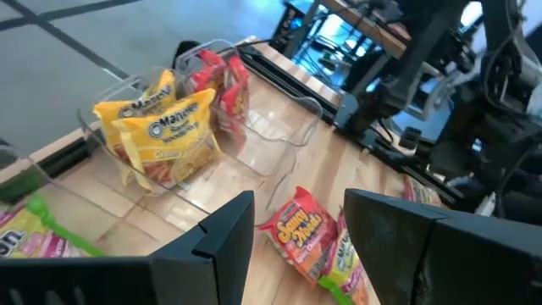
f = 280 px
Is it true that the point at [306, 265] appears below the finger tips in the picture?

Yes

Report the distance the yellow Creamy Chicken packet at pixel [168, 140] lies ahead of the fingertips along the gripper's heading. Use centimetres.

25.0 centimetres

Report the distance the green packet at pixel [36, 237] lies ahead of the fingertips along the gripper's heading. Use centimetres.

10.5 centimetres

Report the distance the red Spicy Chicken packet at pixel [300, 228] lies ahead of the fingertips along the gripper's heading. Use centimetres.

26.5 centimetres

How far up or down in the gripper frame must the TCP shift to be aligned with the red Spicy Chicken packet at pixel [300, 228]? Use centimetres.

Down: 19.7 centimetres

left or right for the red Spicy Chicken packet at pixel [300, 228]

Right

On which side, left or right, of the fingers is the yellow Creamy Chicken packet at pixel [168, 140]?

Left

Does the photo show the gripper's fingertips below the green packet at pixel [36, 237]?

No

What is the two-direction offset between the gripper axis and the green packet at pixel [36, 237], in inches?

Left: 8.7 inches / down: 3.8 inches

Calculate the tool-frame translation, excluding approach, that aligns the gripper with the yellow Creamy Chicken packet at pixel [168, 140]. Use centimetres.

Left: 15.1 centimetres / down: 5.0 centimetres

